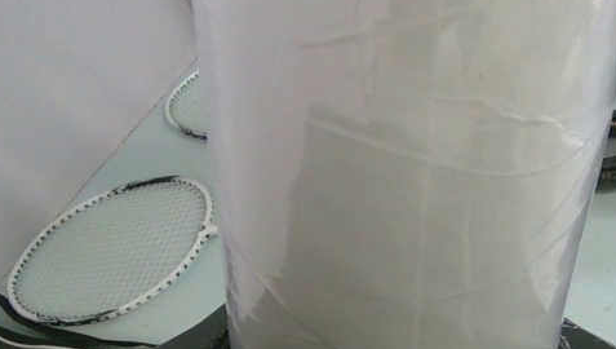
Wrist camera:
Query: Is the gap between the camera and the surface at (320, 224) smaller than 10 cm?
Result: yes
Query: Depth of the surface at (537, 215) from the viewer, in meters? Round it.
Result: 0.07 m.
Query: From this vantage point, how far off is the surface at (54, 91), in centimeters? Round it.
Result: 76 cm from the camera.
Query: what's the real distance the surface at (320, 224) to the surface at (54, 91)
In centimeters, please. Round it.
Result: approx 77 cm
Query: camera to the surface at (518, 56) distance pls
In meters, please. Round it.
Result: It's 0.06 m away.
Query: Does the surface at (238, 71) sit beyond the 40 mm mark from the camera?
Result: yes
